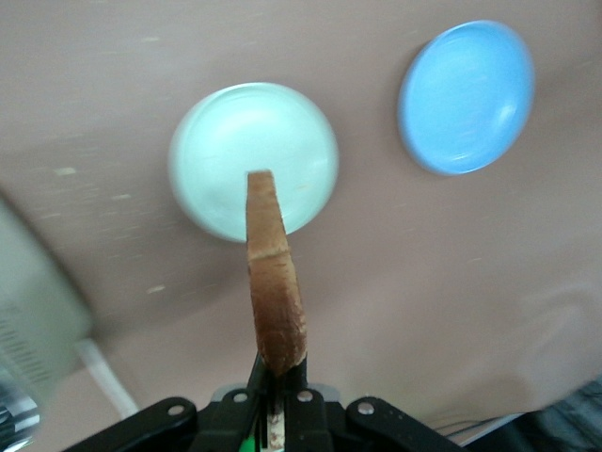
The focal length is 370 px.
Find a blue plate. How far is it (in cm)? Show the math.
Pixel: (468, 84)
Edges: (466, 24), (466, 172)
Size in the image = 172 - 24 = 148 px
Physical size ≈ 19.1 cm
Depth = focal length · physical size / size in the image = 370 · 19.1 / 148 = 47.8 cm
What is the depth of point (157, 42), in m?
0.41
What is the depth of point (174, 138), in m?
0.44
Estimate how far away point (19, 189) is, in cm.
40.1
